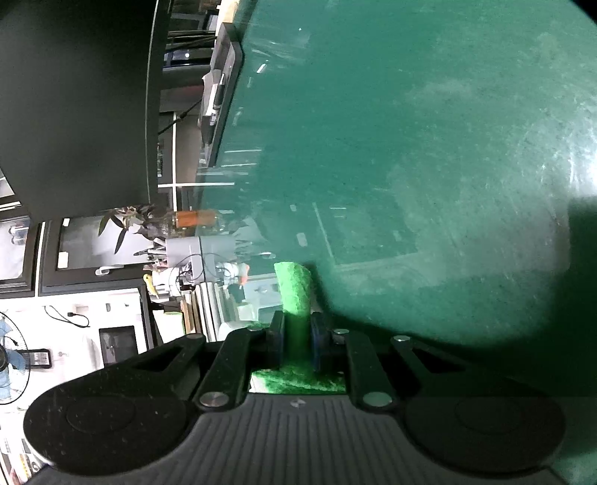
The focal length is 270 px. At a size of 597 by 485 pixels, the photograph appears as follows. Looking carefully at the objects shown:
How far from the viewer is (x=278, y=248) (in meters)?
0.217

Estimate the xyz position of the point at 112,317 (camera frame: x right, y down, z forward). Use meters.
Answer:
(-0.714, 0.249, 0.901)

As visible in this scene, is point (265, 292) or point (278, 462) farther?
point (265, 292)

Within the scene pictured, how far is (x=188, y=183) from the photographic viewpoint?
144.9 centimetres

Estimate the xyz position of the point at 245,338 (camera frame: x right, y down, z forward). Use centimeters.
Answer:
(-1.6, 2.8, 8.7)

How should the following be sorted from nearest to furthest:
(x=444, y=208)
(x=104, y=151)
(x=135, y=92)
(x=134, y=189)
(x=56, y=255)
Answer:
(x=444, y=208) → (x=135, y=92) → (x=104, y=151) → (x=134, y=189) → (x=56, y=255)

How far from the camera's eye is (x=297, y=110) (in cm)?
17.1

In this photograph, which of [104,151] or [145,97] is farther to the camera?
[104,151]

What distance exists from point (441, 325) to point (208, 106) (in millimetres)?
425

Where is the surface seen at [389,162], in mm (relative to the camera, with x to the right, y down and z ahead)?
(39, -38, 106)

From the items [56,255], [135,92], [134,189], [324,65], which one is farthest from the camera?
[56,255]

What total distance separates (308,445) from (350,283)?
10.1cm

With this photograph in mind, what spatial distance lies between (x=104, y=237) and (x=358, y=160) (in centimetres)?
151.9

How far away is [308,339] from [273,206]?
0.424 feet

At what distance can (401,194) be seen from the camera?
103 millimetres

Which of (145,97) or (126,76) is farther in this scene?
(145,97)

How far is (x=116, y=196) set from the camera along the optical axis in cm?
46.5

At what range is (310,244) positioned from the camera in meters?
0.172

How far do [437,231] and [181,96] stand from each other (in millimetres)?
1877

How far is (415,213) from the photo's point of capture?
0.320ft

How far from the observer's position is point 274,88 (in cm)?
20.3

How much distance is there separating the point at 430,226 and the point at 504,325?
4.4 centimetres

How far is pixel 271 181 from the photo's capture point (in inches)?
8.70
